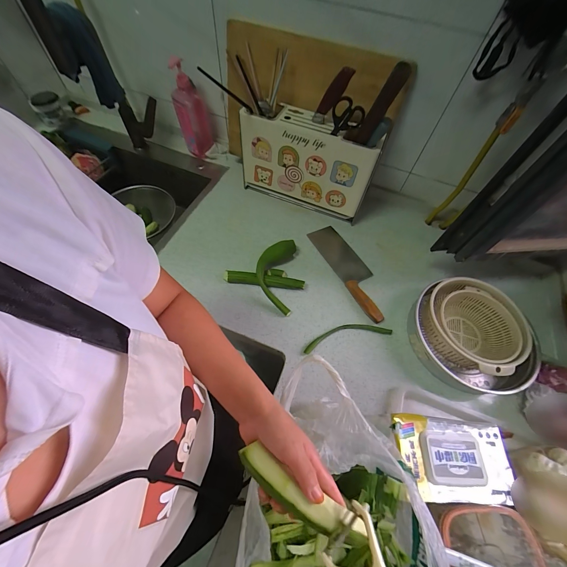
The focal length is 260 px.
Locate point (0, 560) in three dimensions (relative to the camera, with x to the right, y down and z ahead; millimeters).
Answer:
(-140, 137, 129)

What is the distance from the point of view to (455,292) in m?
0.61

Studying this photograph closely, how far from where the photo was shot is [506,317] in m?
0.57

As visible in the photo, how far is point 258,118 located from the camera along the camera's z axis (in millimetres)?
619

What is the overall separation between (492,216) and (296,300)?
422 millimetres

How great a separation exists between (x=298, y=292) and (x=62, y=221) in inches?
20.48

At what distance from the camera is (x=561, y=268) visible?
700 mm

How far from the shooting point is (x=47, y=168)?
6.95 inches

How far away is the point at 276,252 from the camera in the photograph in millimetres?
676

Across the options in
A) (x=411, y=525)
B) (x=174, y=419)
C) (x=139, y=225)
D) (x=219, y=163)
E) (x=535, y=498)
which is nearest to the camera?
(x=174, y=419)

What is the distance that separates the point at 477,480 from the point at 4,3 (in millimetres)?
1655

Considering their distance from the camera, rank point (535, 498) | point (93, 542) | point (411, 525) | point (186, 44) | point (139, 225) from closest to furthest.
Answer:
point (93, 542) < point (139, 225) < point (411, 525) < point (535, 498) < point (186, 44)

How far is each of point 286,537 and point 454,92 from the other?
86.9 centimetres

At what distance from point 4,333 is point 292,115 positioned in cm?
67.8

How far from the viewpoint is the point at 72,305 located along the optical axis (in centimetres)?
18.1

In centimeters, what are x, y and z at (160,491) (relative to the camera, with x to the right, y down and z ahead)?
(-11.8, 19.8, 24.7)

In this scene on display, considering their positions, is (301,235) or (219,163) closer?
(301,235)

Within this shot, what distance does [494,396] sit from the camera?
0.58 metres

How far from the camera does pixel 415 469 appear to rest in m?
0.40

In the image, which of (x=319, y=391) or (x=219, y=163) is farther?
(x=219, y=163)

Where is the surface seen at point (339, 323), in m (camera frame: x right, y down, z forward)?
(0.134, 0.096, 0.617)

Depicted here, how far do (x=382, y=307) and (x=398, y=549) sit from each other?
17.03 inches

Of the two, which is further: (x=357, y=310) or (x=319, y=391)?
(x=357, y=310)
